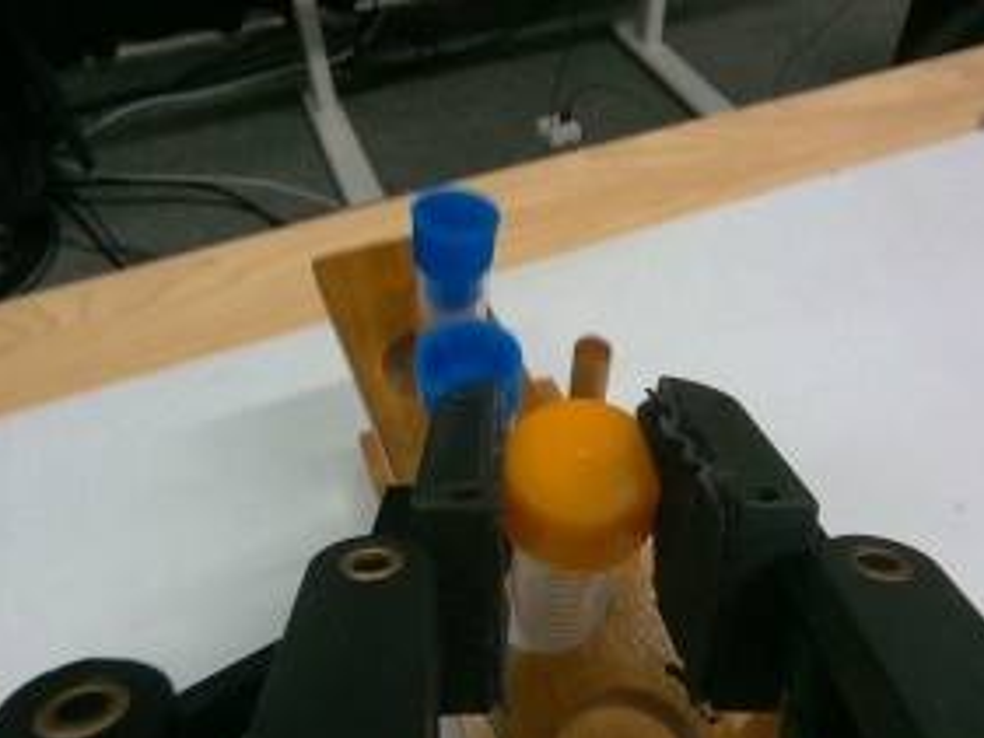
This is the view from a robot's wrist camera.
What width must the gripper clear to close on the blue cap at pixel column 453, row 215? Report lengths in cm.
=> Around 1.4 cm
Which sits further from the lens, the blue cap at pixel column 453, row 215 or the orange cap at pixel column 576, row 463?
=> The blue cap
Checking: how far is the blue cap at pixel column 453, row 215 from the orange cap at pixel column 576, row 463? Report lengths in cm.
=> Around 6.6 cm
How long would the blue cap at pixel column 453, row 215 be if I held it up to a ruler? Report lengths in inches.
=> Around 0.9 in
